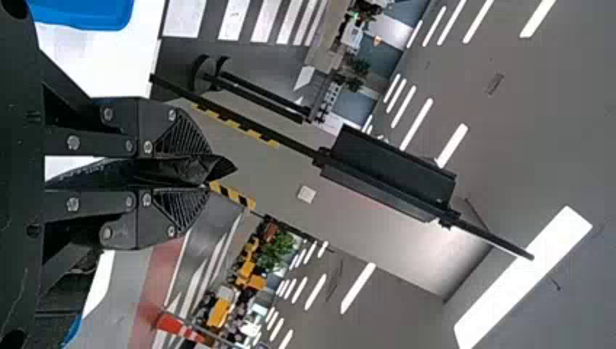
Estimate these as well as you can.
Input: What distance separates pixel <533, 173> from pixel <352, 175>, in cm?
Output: approximately 163.3 cm
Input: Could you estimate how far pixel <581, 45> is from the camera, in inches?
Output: approximately 97.1 in
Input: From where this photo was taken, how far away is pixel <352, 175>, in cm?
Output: approximately 164.3 cm
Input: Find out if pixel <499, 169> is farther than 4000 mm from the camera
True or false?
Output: false
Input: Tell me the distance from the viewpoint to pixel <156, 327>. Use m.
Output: approximately 4.134 m
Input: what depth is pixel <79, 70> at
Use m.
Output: approximately 0.432 m
